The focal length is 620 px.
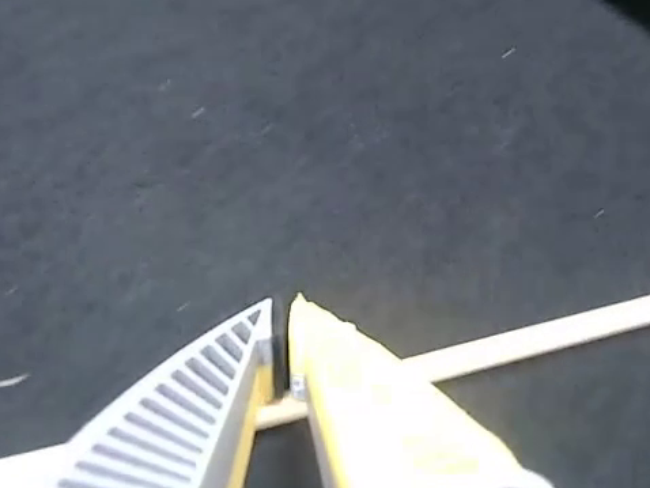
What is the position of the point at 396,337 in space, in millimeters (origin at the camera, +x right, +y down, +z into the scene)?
(18, 24, 159)

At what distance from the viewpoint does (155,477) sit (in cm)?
8.3

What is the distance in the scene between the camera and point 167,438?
0.294ft

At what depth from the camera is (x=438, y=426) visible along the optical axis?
9.4cm

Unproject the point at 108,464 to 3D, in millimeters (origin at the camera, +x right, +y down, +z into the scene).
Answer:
(-29, 29, 84)

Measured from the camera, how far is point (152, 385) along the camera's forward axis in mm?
100

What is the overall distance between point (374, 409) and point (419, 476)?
0.016 meters

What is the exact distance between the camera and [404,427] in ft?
0.307

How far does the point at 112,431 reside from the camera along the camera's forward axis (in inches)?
3.57

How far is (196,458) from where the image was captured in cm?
8.7

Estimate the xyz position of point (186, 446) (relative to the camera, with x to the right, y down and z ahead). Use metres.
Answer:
(-0.019, 0.028, 0.089)

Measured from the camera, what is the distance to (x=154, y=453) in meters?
0.087

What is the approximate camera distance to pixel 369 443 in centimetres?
9.0
